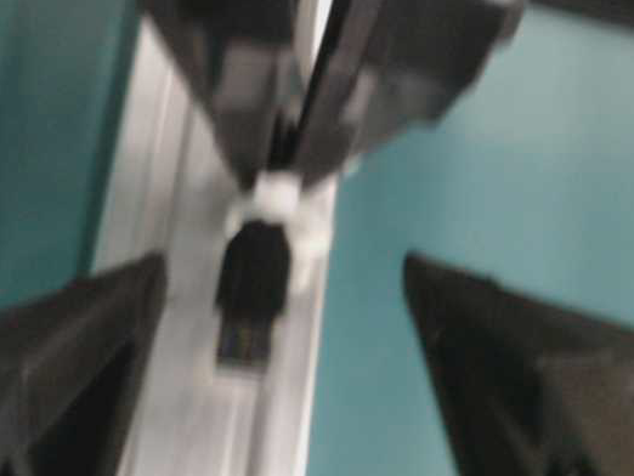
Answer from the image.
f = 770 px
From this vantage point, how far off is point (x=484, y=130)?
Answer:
Approximately 9.1 inches.
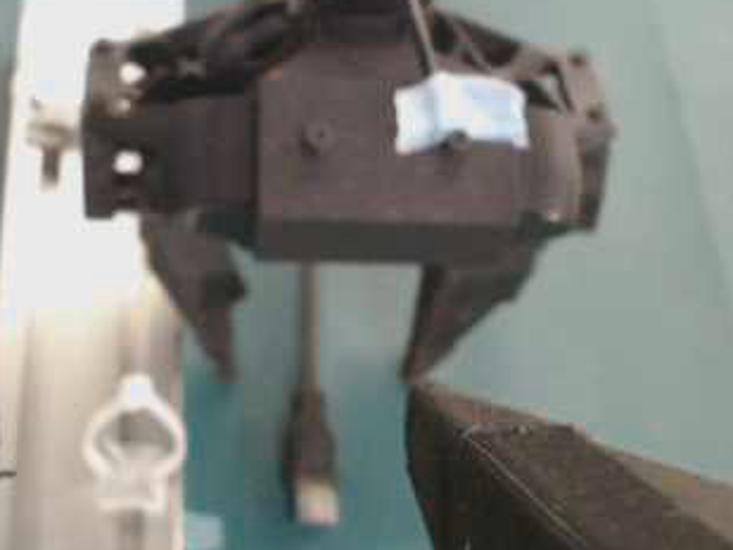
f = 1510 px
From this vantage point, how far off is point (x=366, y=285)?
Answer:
Approximately 20.8 inches.
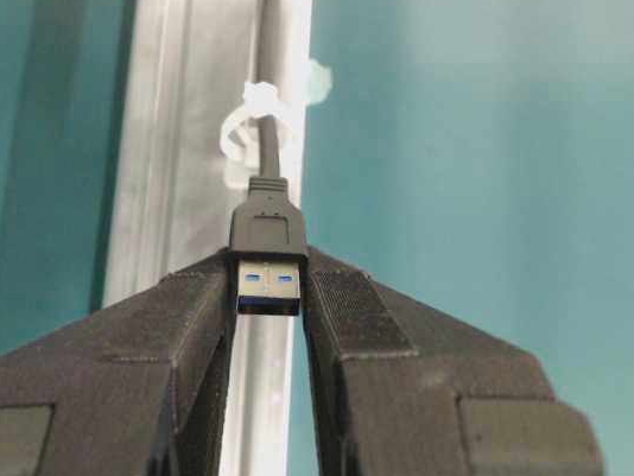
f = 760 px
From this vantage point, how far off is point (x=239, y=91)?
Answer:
Approximately 10.2 inches.
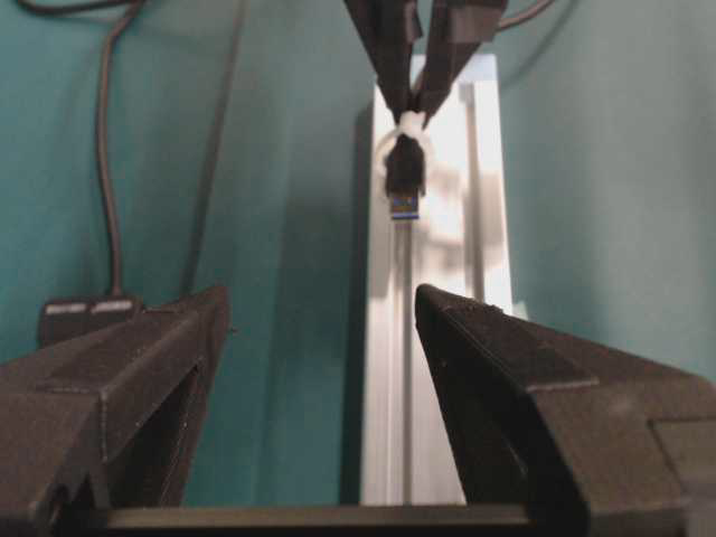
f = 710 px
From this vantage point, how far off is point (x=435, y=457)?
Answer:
Approximately 10.7 inches.
